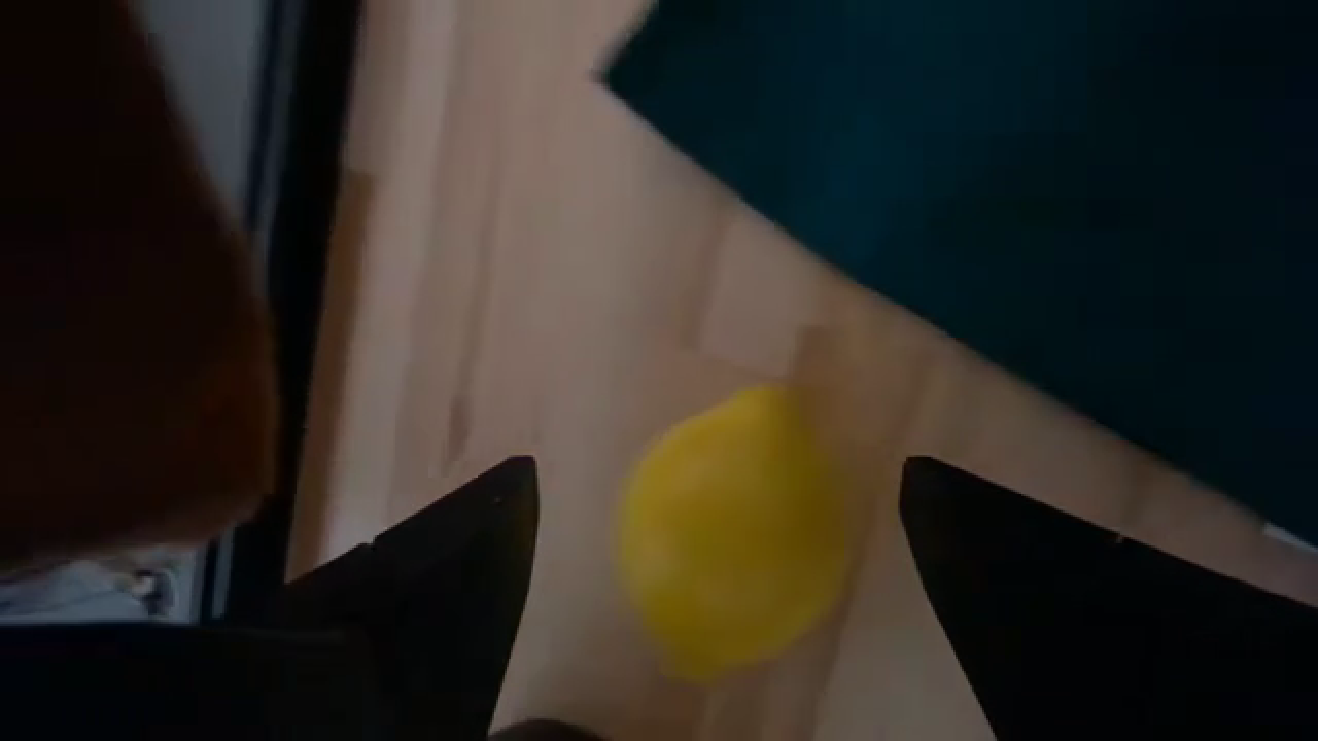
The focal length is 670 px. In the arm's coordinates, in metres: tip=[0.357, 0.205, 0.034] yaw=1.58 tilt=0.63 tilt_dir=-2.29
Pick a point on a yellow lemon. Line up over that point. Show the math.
Yellow lemon: at (734, 523)
Where the gripper would land: (743, 489)
Gap right in the picture ≈ -0.001 m
Gap up in the picture ≈ -0.006 m
Picture right, in the arm's axes = (cos(yaw), sin(yaw)) = (cos(1.58), sin(1.58)) = (-0.009, 1.000)
Picture up, in the arm's axes = (-sin(yaw), cos(yaw)) = (-1.000, -0.009)
Move = gap right · picture right + gap up · picture up = -0.001 · (-0.009, 1.000) + (-0.006) · (-1.000, -0.009) = (0.006, -0.001) m
New position = tip + move = (0.357, 0.205) + (0.006, -0.001) = (0.363, 0.204) m
Distance to move = √(0.006² + (-0.001)²) = 0.006 m
Already lined up (within 0.02 m)? 0.006 < 0.02, so yes
